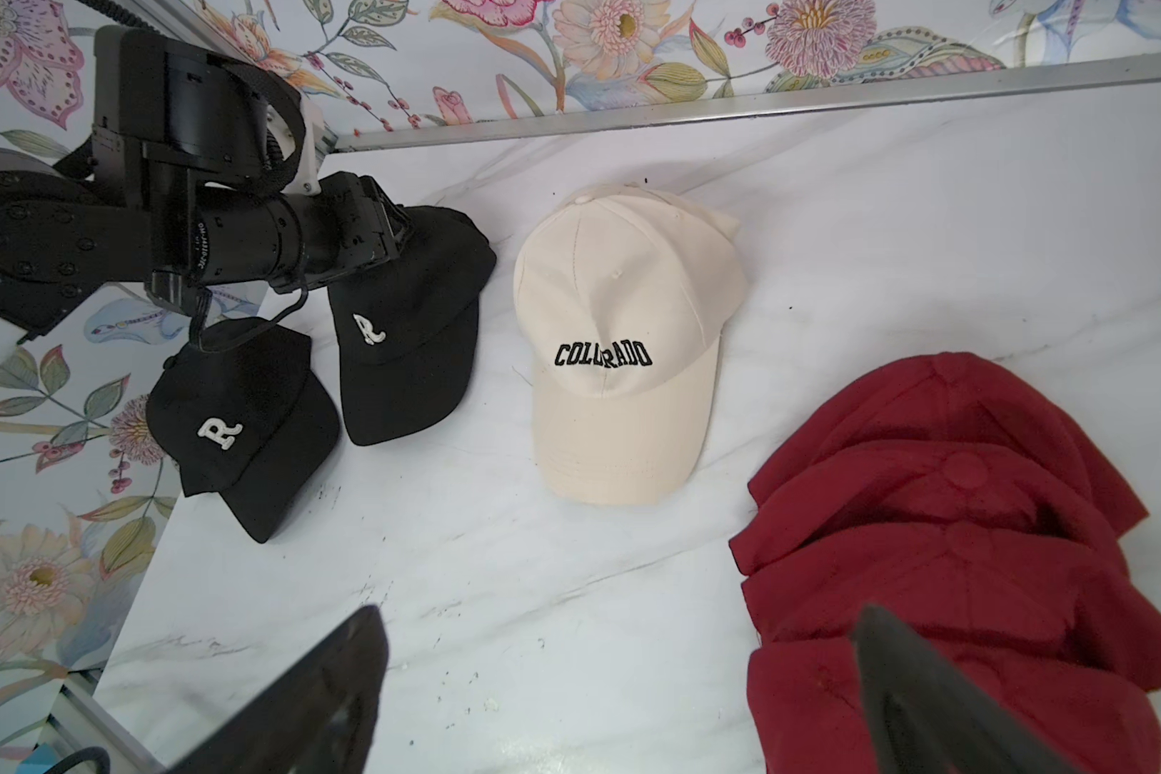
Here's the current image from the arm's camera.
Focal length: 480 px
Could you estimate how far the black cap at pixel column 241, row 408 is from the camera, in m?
0.506 meters

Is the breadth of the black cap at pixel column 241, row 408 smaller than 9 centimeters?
No

